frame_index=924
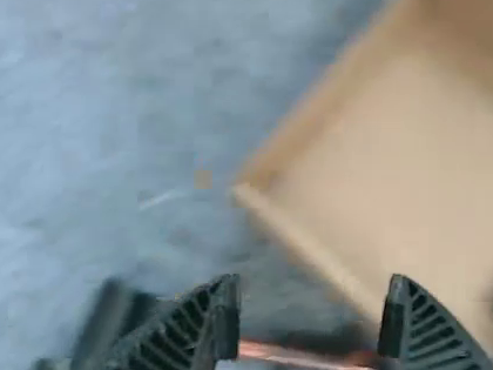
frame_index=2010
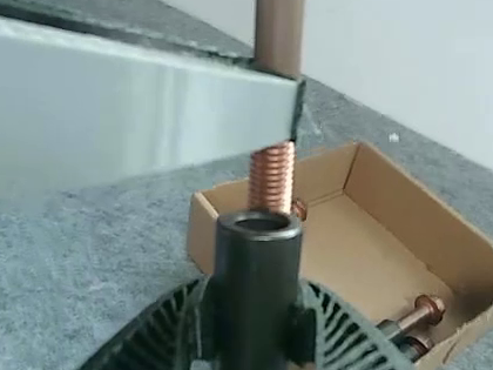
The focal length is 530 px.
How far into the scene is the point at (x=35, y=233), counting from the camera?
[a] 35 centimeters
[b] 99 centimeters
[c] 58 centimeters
[a]
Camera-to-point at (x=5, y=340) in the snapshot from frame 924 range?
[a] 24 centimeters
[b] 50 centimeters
[a]
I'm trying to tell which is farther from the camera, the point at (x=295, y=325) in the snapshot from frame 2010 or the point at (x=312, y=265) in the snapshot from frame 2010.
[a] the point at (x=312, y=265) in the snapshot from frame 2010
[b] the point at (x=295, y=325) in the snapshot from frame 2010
[a]
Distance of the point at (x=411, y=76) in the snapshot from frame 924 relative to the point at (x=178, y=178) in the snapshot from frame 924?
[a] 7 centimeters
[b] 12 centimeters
[b]
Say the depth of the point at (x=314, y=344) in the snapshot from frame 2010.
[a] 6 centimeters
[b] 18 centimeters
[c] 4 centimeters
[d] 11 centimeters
[d]
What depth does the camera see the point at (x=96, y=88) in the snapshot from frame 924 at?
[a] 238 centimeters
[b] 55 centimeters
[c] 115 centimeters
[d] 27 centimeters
[d]
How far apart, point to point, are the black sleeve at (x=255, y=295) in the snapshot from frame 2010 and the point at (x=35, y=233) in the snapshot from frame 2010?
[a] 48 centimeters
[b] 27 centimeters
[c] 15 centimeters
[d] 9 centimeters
[b]
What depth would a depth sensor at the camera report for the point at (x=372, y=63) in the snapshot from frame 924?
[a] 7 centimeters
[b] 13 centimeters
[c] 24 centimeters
[c]
